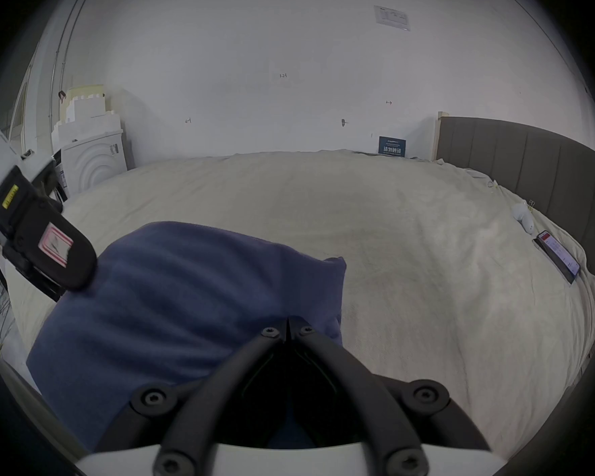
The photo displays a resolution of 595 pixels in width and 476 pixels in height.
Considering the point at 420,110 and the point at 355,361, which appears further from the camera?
the point at 420,110

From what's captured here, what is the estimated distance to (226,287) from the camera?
113mm

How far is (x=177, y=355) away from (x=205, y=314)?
1.31 inches

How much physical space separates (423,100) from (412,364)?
1343 mm

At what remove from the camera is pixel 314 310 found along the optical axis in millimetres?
118

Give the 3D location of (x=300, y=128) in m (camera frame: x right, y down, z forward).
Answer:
(0.022, -0.626, 0.988)

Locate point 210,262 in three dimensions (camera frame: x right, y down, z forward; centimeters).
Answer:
(-5.7, 1.6, 11.7)

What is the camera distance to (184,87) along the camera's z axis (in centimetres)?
84.5

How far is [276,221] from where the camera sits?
9.92 inches

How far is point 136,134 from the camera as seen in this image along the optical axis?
0.998 metres

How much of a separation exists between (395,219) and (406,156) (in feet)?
3.400

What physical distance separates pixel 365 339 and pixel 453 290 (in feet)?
0.370

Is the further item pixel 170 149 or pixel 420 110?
pixel 170 149

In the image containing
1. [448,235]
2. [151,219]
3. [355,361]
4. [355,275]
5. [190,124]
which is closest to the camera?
[355,361]

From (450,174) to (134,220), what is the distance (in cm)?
94.5

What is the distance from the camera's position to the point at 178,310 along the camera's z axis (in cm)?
9.9

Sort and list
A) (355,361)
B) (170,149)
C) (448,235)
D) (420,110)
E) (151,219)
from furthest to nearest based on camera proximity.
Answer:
(170,149), (420,110), (151,219), (448,235), (355,361)

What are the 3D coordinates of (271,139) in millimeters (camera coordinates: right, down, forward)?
(-148, -581, 1027)

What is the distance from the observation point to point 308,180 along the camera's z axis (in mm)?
408

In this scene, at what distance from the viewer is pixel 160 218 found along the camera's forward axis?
0.266 meters

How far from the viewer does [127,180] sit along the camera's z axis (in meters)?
0.591

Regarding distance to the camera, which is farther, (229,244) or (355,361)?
(229,244)

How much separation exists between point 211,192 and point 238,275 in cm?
29.4
